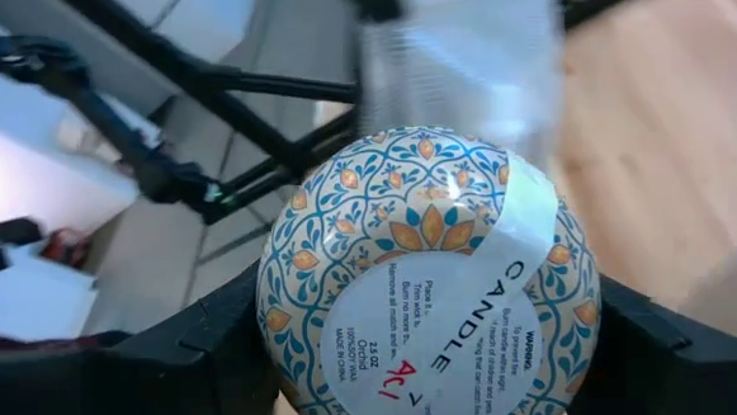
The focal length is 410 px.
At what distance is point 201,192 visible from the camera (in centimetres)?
81.3

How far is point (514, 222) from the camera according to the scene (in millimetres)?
66

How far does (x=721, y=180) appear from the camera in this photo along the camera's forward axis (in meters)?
0.319

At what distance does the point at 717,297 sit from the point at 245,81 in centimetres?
57.5

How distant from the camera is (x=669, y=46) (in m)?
0.406

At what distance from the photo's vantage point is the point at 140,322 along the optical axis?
2.932m

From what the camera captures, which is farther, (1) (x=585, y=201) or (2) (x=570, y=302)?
(1) (x=585, y=201)

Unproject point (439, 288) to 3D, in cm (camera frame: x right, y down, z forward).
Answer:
(1.1, 1.3, 6.6)

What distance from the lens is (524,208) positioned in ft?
0.222

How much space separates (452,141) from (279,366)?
0.051 m

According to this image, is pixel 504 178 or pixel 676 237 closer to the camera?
pixel 504 178

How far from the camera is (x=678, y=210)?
1.077ft

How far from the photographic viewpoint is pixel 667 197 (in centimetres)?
33.9

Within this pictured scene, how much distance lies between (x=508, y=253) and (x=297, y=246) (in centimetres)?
3.5

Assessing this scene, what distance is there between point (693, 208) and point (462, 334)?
1.165 feet

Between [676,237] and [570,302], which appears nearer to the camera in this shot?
[570,302]

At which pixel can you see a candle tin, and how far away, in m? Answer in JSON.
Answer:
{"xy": [424, 283], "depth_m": 0.066}

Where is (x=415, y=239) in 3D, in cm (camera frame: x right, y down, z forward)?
(0.7, 0.5, 6.5)
